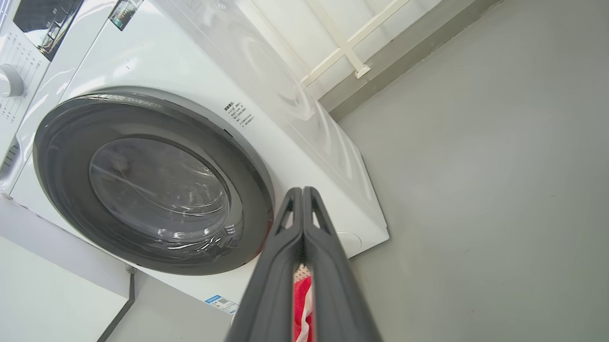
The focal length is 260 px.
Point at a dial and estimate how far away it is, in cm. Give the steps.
Location: (6, 79)
Edge pixels: (4, 64), (8, 97)
Apparent size = √((8 − 4)² + (97 − 64)²) = 33 px
Real size ≈ 5.6 cm
Distance = focal length × real size / apparent size = 260 × 5.6 / 33 = 44.1 cm
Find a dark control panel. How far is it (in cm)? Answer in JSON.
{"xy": [51, 7], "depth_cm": 37.2}
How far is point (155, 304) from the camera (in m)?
1.336
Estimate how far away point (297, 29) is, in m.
1.201
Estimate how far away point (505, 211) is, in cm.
47.0
